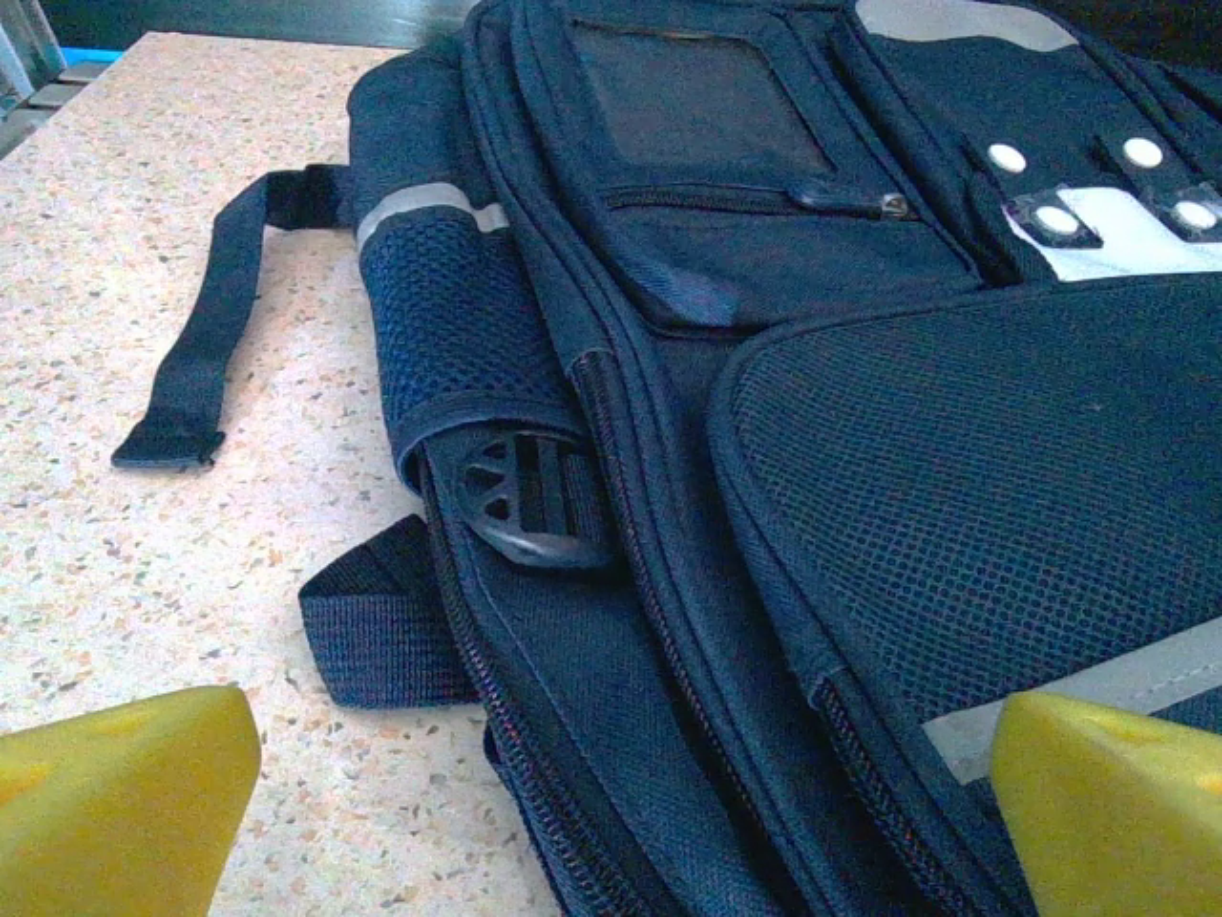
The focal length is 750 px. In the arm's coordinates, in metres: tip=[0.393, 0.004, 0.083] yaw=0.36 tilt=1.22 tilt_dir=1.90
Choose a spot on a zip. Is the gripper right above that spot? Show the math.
Zip: pixel (592, 870)
Going straight down, the gripper lands at: (604, 817)
Offset right in the image ≈ -0.001 m
Offset up in the image ≈ -0.006 m
Image right, in the arm's axes = (cos(yaw), sin(yaw)) = (cos(0.36), sin(0.36)) = (0.936, 0.352)
Image up, in the arm's axes = (-sin(yaw), cos(yaw)) = (-0.352, 0.936)
Move = offset right × image right + offset up × image up = -0.001 × (0.936, 0.352) + (-0.006) × (-0.352, 0.936) = (0.001, -0.006) m
Target = tip + move = (0.393, 0.004) + (0.001, -0.006) = (0.394, -0.002) m
Distance to move = √(0.001² + (-0.006)²) = 0.006 m
Lined up (within 0.02 m)? 0.006 < 0.02, so yes
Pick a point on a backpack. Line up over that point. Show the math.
Backpack: pixel (799, 319)
Going straight down, the gripper lands at: (604, 817)
Offset right in the image ≈ 0.047 m
Offset up in the image ≈ 0.118 m
Image right, in the arm's axes = (cos(yaw), sin(yaw)) = (cos(0.36), sin(0.36)) = (0.936, 0.352)
Image up, in the arm's axes = (-sin(yaw), cos(yaw)) = (-0.352, 0.936)
Move = offset right × image right + offset up × image up = 0.047 × (0.936, 0.352) + 0.118 × (-0.352, 0.936) = (0.002, 0.127) m
Target = tip + move = (0.393, 0.004) + (0.002, 0.127) = (0.395, 0.131) m
Distance to move = √(0.002² + 0.127²) = 0.127 m
Lined up already (within 0.02 m)? 0.127 ≥ 0.02, so no
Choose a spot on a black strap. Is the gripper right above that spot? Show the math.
Black strap: pixel (176, 434)
Going straight down, the gripper lands at: (604, 817)
Offset right in the image ≈ -0.121 m
Offset up in the image ≈ 0.107 m
Image right, in the arm's axes = (cos(yaw), sin(yaw)) = (cos(0.36), sin(0.36)) = (0.936, 0.352)
Image up, in the arm's axes = (-sin(yaw), cos(yaw)) = (-0.352, 0.936)
Move = offset right × image right + offset up × image up = -0.121 × (0.936, 0.352) + 0.107 × (-0.352, 0.936) = (-0.151, 0.058) m
Target = tip + move = (0.393, 0.004) + (-0.151, 0.058) = (0.242, 0.062) m
Distance to move = √((-0.151)² + 0.058²) = 0.162 m
Lined up (within 0.02 m)? 0.162 ≥ 0.02, so no
